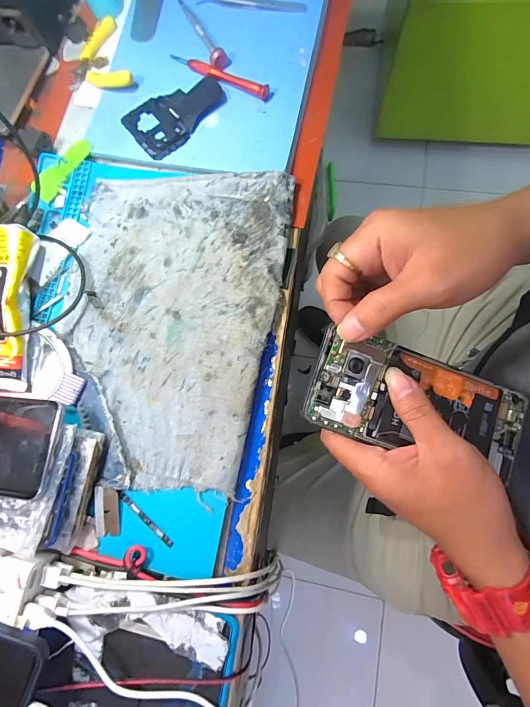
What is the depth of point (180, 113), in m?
0.365
